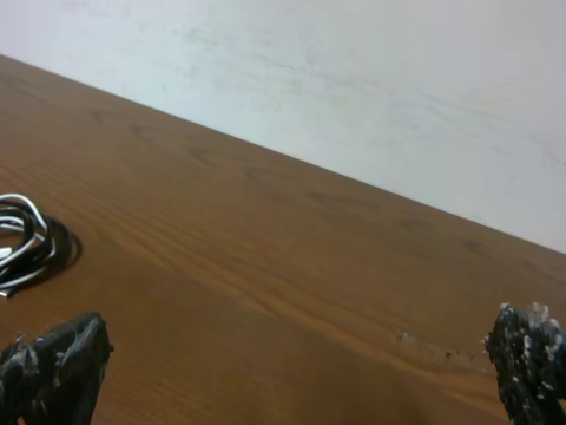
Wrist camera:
Pixel x=472, y=337 lies at roughly 35.5 centimetres from the camera.
The depth of pixel x=70, y=365 is 7.9 centimetres.
The 3D distance between pixel x=401, y=74 and pixel x=27, y=40 comes to 72.3 centimetres.
Comparing pixel x=12, y=83 with pixel x=289, y=254, the nearer to the camera is pixel x=289, y=254.
In the real scene, pixel x=472, y=337 and pixel x=289, y=254 are separated by 19.4 centimetres, point to point.
Of the two, pixel x=27, y=40 and pixel x=219, y=307, the one nearest the camera is pixel x=219, y=307.
Pixel x=401, y=74 has a depth from the camera of 54.1 centimetres.
